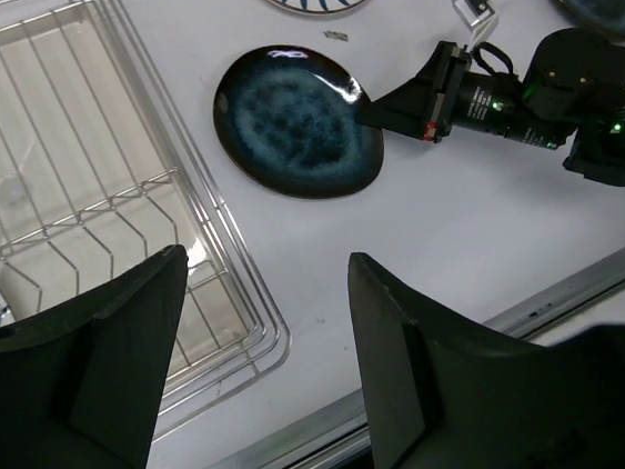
Query: For a 20 cm opening, is the dark blue plate at 288,102 narrow enough? Yes or no?
Result: Yes
Query: Give me the direct distance from the dish rack at 66,168 to the dark blue plate at 288,102. A rough figure will do. Tell me briefly.
Result: Somewhere around 24 cm.
Query: What's the distance to the dish rack at 66,168 from the camera position? A rough figure will do. Tell me briefly.
Result: Close to 43 cm.
Query: Tell me how far into the scene the dark blue plate at 288,102 sits, measured from the camera. A rough figure will do. Answer in a sentence.
Result: Its depth is about 50 cm.
